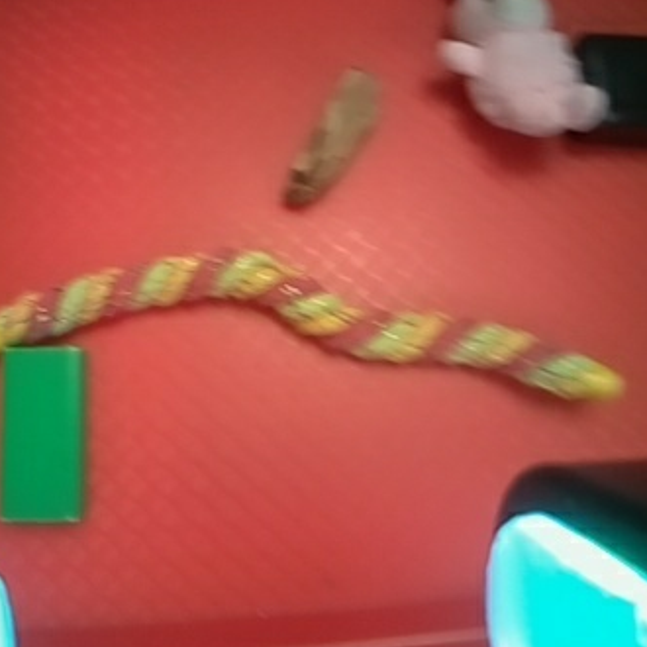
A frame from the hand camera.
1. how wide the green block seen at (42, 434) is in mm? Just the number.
30
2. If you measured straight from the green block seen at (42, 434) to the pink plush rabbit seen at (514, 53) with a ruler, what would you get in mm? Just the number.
222
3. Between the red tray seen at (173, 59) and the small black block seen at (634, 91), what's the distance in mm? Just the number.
186
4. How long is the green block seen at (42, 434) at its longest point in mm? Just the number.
60
